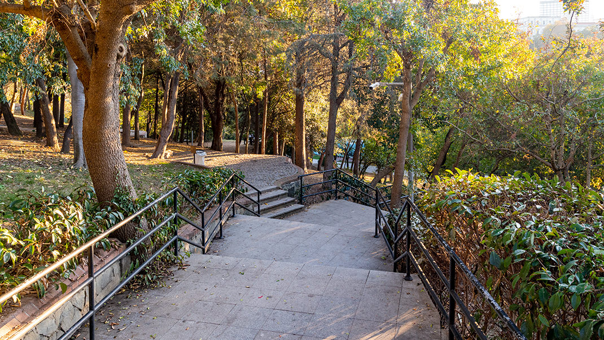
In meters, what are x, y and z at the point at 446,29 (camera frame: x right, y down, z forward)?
(3.84, -3.72, 11.53)

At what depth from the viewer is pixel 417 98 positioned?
1216cm

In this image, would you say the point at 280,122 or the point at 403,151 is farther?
the point at 280,122

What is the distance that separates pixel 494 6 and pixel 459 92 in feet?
11.5

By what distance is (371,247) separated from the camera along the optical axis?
25.5 feet

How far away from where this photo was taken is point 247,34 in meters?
16.3

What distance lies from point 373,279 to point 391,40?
7665 millimetres

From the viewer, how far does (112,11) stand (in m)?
4.64

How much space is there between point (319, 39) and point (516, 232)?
14.0 meters

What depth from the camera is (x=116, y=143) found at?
215 inches

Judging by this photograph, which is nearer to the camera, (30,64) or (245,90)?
(30,64)

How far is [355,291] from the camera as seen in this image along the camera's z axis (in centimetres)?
462

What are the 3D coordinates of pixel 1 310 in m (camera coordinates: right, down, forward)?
(-2.05, 0.96, 2.96)

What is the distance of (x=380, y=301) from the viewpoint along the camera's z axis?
4.34 meters

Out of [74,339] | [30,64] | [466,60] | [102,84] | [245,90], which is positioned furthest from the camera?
[245,90]

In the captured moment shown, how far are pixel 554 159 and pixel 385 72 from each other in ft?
19.0

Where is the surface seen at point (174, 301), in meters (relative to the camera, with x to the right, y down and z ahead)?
(-1.29, 1.33, 4.40)

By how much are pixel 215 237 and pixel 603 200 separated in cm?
571

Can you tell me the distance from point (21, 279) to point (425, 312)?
11.3 ft

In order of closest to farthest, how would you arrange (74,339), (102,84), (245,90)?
(74,339) → (102,84) → (245,90)

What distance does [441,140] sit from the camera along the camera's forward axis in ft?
77.2

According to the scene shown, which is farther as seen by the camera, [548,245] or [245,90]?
[245,90]

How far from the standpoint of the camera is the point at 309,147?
26.8 metres
